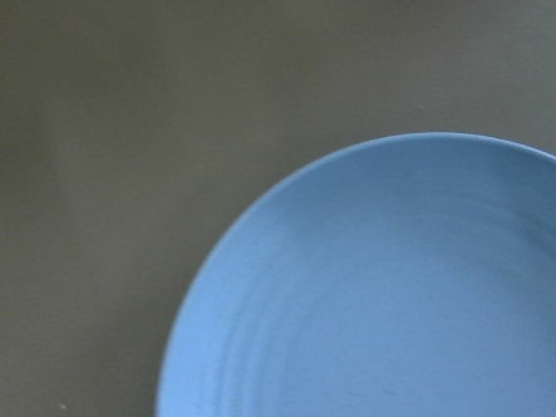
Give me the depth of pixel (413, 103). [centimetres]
I'd say 26.5 centimetres.
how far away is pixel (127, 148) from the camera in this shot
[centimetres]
Maybe 26.1 centimetres.
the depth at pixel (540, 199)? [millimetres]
Somewhere near 246 millimetres.
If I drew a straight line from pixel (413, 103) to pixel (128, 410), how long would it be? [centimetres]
Around 18.2 centimetres, point to point.
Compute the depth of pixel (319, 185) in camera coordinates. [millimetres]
Looks like 239 millimetres.
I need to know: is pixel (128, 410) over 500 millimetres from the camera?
No
